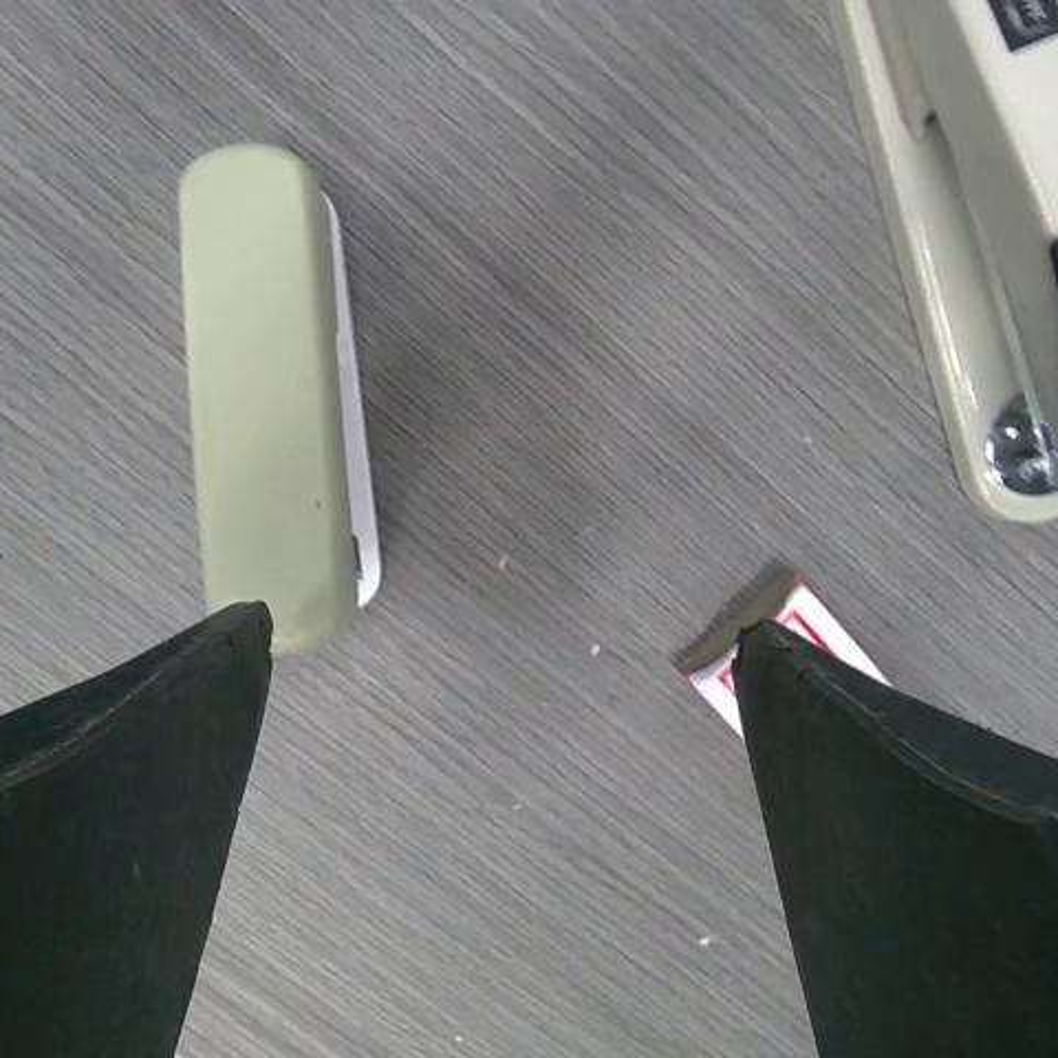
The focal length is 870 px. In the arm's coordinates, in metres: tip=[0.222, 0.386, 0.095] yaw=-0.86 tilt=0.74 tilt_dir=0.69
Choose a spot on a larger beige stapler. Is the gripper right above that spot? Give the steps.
Larger beige stapler: pixel (1030, 243)
Where the gripper would land: (497, 557)
Gap right in the image ≈ 0.108 m
Gap up in the image ≈ 0.073 m
Image right, in the arm's axes = (cos(yaw), sin(yaw)) = (cos(-0.86), sin(-0.86)) = (0.652, -0.758)
Image up, in the arm's axes = (-sin(yaw), cos(yaw)) = (0.758, 0.652)
Move = gap right × image right + gap up × image up = 0.108 × (0.652, -0.758) + 0.073 × (0.758, 0.652) = (0.126, -0.034) m
Goal = tip + move = (0.222, 0.386) + (0.126, -0.034) = (0.348, 0.352) m
Distance to move = √(0.126² + (-0.034)²) = 0.131 m
Lined up (within 0.02 m)? 0.131 ≥ 0.02, so no
